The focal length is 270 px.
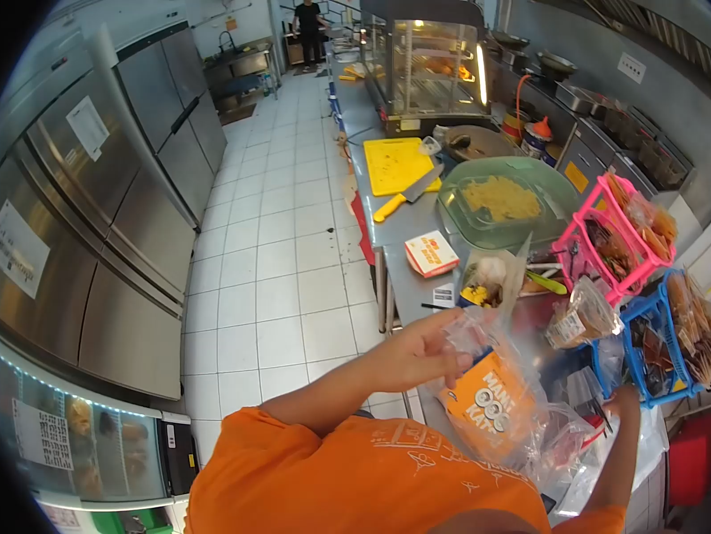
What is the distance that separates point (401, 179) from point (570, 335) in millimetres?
725

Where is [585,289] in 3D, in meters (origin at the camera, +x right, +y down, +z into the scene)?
(0.511, 0.052, 0.450)

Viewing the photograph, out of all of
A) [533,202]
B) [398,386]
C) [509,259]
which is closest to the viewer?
[398,386]

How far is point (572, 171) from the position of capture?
1481 mm

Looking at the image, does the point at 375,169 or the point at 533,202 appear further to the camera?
the point at 375,169

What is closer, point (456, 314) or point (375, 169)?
point (456, 314)

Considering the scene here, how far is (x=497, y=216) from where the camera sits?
0.769 meters

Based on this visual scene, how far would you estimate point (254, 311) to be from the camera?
5.535ft

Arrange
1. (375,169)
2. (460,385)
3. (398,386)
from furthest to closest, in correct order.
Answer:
(375,169), (460,385), (398,386)

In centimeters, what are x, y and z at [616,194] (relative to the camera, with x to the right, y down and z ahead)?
(58.4, -16.8, 38.5)

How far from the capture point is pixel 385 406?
4.248 feet

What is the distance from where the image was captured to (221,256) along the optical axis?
1975mm

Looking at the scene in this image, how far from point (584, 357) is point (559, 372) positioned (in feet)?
0.308

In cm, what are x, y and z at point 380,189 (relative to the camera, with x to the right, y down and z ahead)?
(8.3, -26.3, 89.8)

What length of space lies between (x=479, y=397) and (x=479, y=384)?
0.031 metres

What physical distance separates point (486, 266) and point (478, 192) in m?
0.297

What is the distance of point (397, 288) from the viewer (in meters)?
0.719

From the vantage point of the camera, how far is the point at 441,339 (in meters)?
0.245

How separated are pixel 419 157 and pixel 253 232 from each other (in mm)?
1517

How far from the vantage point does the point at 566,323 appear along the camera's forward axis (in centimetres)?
50.7

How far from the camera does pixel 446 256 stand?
0.683 m

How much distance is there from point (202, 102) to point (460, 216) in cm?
257.7

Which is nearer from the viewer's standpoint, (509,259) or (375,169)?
(509,259)
